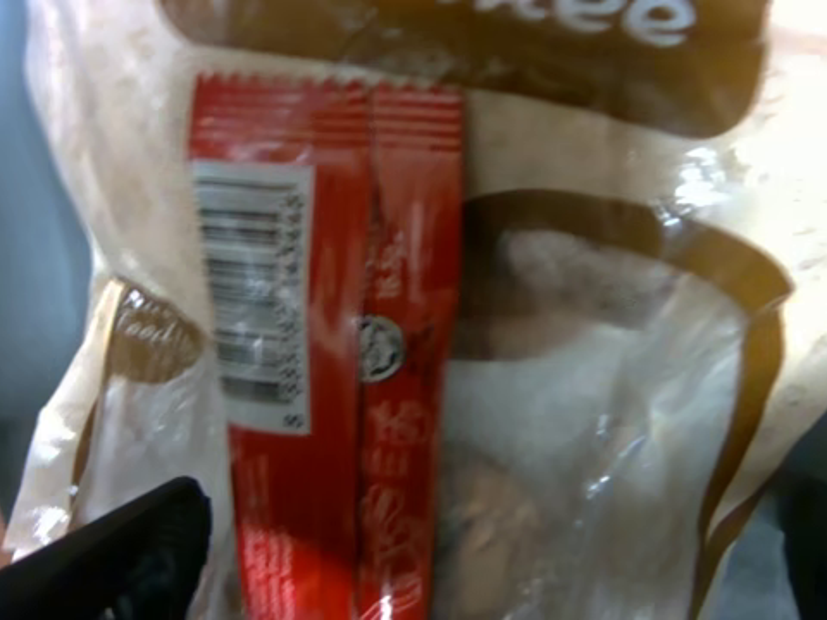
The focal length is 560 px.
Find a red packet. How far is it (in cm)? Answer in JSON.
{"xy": [414, 114], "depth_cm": 6.9}
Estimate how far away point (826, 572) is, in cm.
8.4
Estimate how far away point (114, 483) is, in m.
0.102
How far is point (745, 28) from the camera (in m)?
0.070
